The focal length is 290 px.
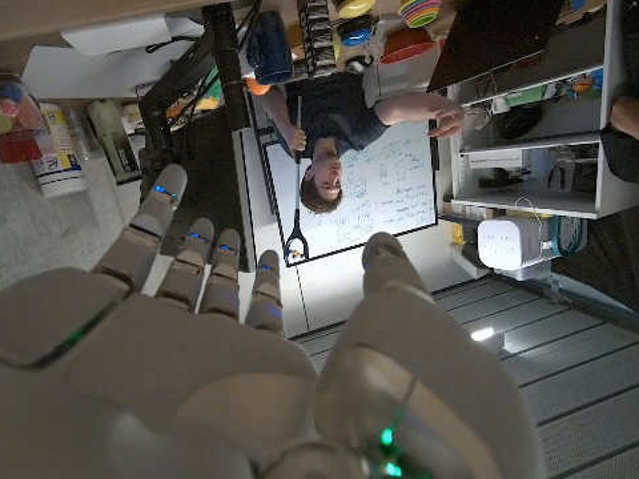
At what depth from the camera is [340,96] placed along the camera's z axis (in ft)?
4.57

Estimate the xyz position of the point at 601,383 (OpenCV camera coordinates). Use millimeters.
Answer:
(1398, 678, 1698)

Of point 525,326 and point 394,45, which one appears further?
point 525,326

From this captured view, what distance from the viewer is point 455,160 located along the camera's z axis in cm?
243.5

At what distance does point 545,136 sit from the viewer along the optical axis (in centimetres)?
204.6

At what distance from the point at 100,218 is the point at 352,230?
5.067ft

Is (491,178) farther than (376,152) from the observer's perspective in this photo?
Yes

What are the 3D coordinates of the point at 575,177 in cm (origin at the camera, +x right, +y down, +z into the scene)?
(135.3, -30.4, 181.2)

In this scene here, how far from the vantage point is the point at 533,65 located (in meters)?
1.94

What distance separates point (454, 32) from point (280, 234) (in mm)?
1376

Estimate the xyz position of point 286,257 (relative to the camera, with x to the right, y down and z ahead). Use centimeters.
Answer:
(-23.7, 11.6, 202.2)

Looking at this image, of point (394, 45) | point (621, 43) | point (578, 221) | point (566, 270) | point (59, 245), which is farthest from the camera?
point (566, 270)

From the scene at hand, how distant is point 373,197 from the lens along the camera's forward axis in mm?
2152

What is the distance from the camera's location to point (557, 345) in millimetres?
1981

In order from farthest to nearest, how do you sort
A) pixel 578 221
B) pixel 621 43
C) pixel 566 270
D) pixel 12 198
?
1. pixel 566 270
2. pixel 578 221
3. pixel 621 43
4. pixel 12 198

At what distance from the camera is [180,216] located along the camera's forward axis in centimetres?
81.7

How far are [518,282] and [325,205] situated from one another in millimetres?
1970

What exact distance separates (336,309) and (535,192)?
1.50 m

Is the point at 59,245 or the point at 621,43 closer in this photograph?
the point at 59,245

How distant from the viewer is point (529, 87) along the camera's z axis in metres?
1.74

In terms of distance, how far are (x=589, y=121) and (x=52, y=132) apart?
2413mm

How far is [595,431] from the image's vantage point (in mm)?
1474

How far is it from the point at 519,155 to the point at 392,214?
0.78 m
